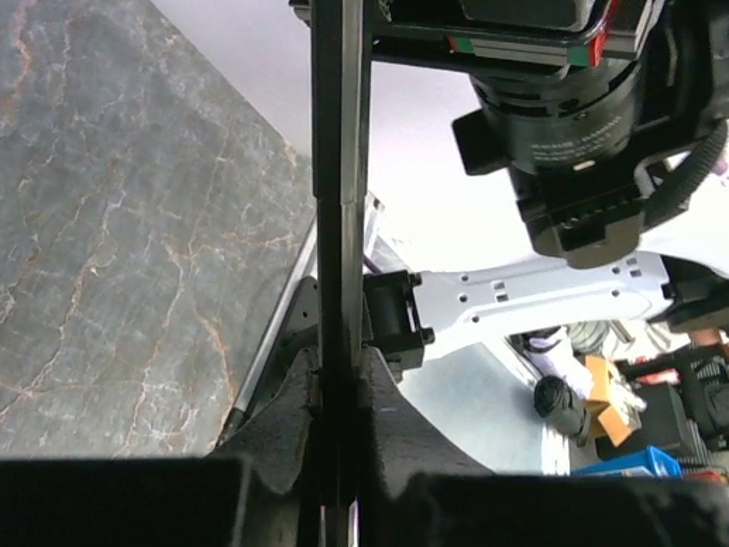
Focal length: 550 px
the spot at pixel column 3, row 41 camera depth ... 42.7 cm
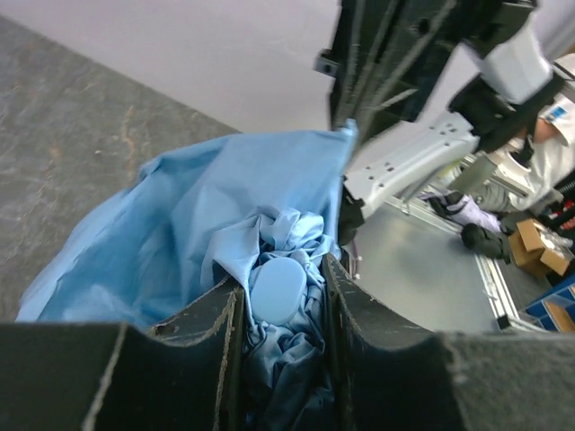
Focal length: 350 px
the spot at pixel column 48, row 62 camera depth ... 62.1 cm
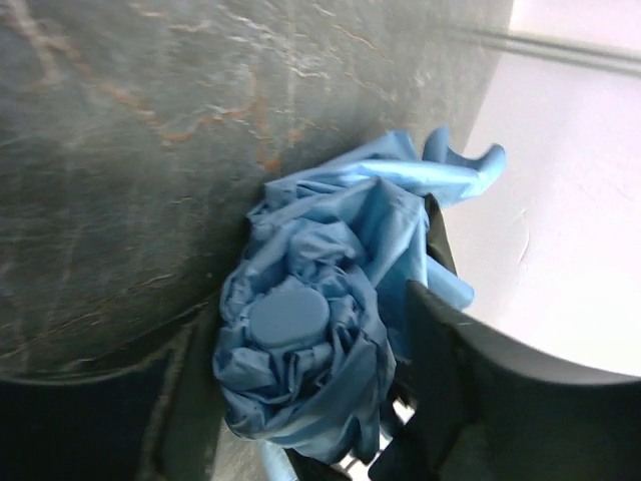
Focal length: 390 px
the spot at pixel column 256, row 122 camera depth ... 12.6 cm
